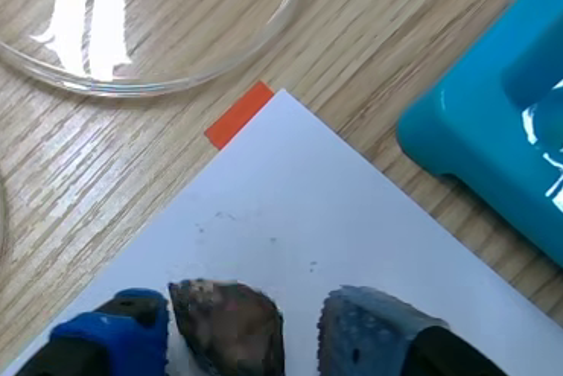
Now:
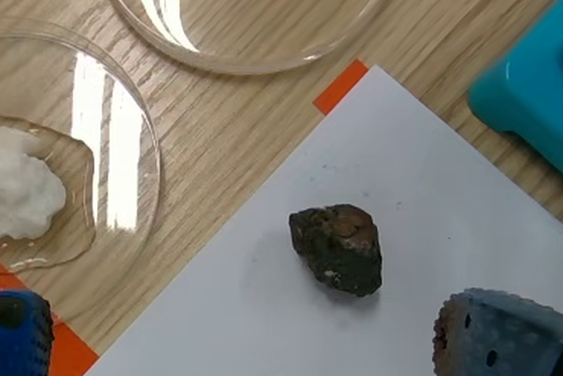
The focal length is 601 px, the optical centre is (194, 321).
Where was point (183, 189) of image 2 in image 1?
[33, 241]
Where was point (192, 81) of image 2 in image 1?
[51, 104]
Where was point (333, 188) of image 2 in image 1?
[228, 242]
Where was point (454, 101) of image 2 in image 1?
[380, 136]
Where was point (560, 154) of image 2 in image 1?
[511, 204]
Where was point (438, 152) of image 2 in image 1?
[362, 199]
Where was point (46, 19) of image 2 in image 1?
out of view
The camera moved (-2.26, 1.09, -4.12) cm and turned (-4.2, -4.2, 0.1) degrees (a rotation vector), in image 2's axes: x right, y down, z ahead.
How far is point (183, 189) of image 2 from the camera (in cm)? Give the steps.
Same point in image 1: (33, 241)
Lens distortion: small
Corrected for the turn = (33, 241) rotated by (4.2, 4.2, -0.1) degrees = (78, 198)
Disparity in x = 78 − 183 = -105 px
Pixels from centre = 78 − 194 = -116 px
Depth = (focal length × move right − pixels from centre × move ahead) / disparity = (601 × (-2.26) − (-116) × (-4.12)) / (-105) = (-1358.26 − 477.92) / (-105) = -1836.18 / (-105) = 17.5 cm
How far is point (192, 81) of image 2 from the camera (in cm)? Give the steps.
Same point in image 1: (51, 104)
Lens distortion: small
Corrected for the turn = (51, 104) rotated by (4.2, 4.2, -0.1) degrees = (93, 57)
Disparity in x = 93 − 192 = -99 px
Pixels from centre = 93 − 194 = -101 px
Depth = (focal length × move right − pixels from centre × move ahead) / disparity = (601 × (-2.26) − (-101) × (-4.12)) / (-99) = (-1358.26 − 416.12) / (-99) = -1774.38 / (-99) = 17.9 cm
